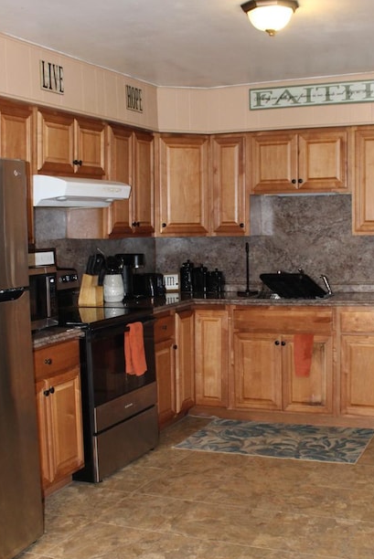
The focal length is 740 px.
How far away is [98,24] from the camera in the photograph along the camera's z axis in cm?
369

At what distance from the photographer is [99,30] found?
12.5 ft

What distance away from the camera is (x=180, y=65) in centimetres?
465

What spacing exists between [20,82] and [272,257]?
255 centimetres

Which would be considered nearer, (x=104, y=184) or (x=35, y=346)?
(x=35, y=346)

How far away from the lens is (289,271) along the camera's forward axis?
18.6 feet

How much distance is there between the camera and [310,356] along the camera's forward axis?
4.91 meters

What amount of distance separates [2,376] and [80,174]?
1836 millimetres

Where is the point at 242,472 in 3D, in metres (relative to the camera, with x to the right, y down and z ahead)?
(0.32, 1.10, 4.17)

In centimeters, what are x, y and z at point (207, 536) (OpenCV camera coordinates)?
(9, 117, 333)

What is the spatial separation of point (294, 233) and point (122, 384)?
2.08 meters

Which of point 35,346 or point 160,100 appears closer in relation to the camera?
point 35,346

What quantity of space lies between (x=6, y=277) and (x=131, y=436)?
1723mm

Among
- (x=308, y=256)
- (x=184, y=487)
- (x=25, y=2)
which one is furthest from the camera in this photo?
(x=308, y=256)

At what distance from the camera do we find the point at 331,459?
4.34 m

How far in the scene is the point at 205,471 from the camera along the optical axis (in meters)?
4.20

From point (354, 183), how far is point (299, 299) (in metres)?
0.90

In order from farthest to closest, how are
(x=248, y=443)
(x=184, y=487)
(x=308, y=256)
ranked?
(x=308, y=256) > (x=248, y=443) > (x=184, y=487)

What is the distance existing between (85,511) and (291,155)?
287 centimetres

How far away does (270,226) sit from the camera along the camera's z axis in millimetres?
5727

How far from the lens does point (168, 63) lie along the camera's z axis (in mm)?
4594

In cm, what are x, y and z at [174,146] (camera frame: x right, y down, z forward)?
(-9, -98, 542)

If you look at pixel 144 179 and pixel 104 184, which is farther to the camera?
pixel 144 179
